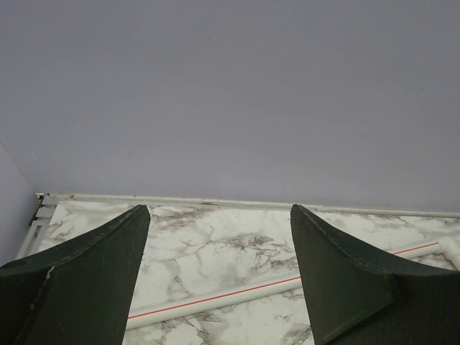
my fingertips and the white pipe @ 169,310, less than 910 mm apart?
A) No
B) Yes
B) Yes
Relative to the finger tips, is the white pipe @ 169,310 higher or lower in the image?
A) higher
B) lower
B) lower
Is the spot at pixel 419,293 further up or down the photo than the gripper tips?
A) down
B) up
A) down
